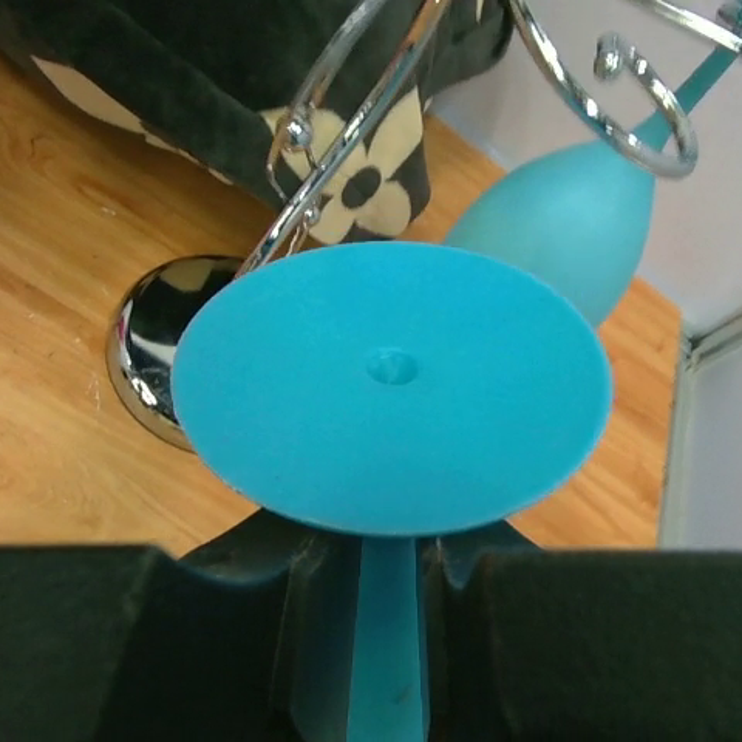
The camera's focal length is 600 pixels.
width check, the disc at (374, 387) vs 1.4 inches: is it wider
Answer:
Yep.
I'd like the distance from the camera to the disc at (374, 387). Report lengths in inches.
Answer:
4.0
